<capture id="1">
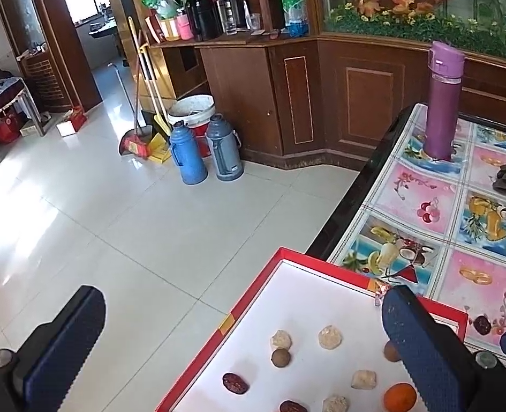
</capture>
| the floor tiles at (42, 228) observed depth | 1.81 m |
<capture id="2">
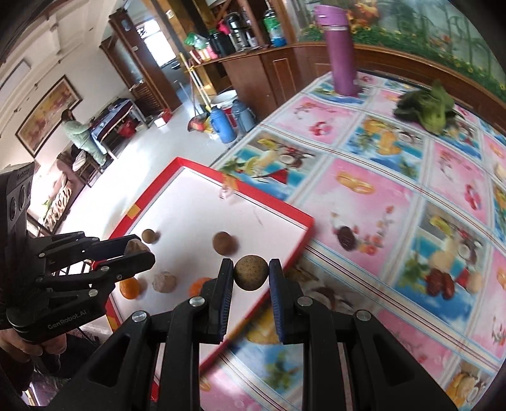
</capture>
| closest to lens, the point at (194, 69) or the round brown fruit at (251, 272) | The round brown fruit at (251, 272) |
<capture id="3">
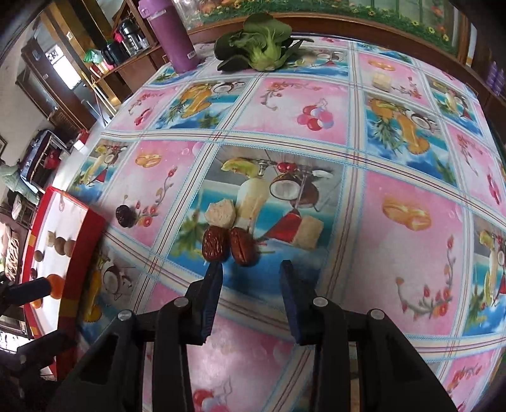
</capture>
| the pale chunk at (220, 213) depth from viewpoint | 0.15 m |
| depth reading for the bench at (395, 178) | 0.14 m |
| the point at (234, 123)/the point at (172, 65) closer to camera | The point at (234, 123) |
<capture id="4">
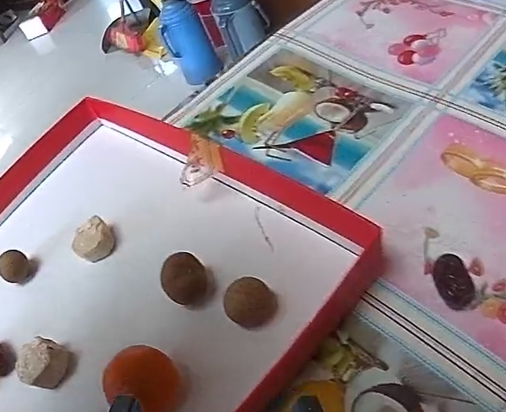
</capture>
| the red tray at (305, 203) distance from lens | 0.25 m |
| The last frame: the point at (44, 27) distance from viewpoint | 2.95 m |
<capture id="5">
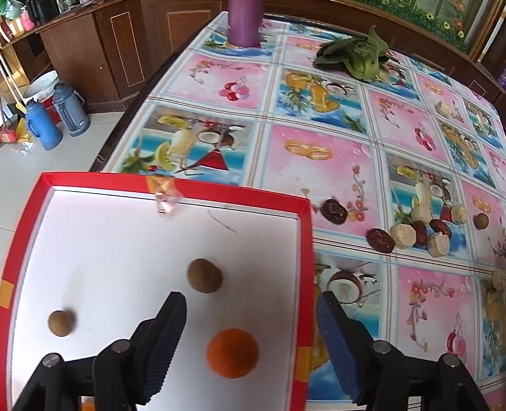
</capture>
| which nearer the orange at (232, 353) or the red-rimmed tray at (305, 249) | The orange |
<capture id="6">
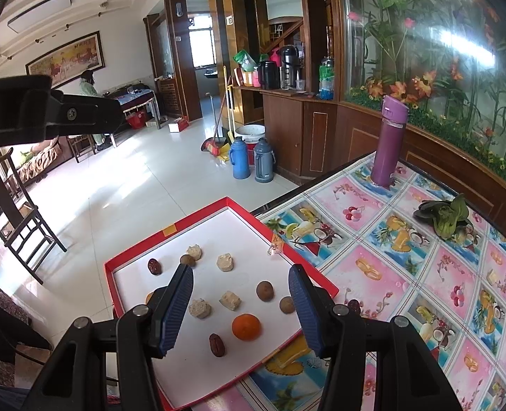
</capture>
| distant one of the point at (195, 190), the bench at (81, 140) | The bench at (81, 140) |
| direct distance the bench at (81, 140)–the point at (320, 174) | 3.82 m |
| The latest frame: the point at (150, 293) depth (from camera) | 0.28 m |
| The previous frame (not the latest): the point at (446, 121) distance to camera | 0.37 m |
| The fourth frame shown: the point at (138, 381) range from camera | 0.19 m |
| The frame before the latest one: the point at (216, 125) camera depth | 0.29 m |
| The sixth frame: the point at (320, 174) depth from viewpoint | 1.67 m |
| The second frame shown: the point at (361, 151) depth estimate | 0.25 m |
